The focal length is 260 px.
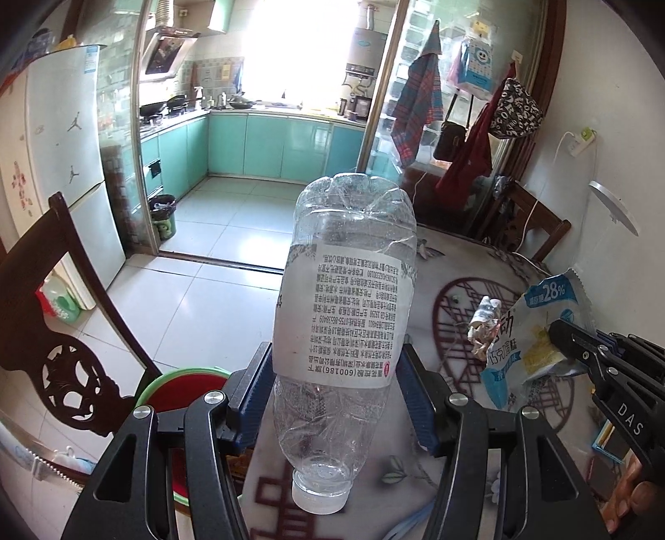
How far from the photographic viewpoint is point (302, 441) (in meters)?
0.093

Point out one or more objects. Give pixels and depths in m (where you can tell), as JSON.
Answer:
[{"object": "wrapper", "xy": [530, 329], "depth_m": 0.139}, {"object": "empty clear plastic bottle", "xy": [345, 317]}, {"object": "small black waste bin", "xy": [163, 216], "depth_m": 1.517}, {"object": "dark carved wooden chair", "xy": [29, 330]}, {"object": "tiled kitchen floor", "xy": [232, 216], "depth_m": 1.993}]

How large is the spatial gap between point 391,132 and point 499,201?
61.3 cm

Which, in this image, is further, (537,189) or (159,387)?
(537,189)

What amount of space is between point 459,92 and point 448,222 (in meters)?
0.691

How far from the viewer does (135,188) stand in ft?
3.916

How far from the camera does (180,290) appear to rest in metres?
1.325

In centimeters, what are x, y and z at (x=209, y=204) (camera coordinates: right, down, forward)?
(-110.0, -59.2, 208.0)

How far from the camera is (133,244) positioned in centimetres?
145.0

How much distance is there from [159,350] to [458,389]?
4.167 feet

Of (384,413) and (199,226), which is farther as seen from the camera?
(199,226)

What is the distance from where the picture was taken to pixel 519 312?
0.142 metres

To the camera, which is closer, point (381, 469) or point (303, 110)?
point (381, 469)

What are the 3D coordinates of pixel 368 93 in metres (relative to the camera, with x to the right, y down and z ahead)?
(0.395, -1.941, 2.342)

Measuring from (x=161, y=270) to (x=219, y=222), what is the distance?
65.4 cm

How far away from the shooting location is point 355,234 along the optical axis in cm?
9.6

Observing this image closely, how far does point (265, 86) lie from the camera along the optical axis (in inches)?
91.28

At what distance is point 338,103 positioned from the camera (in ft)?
7.916
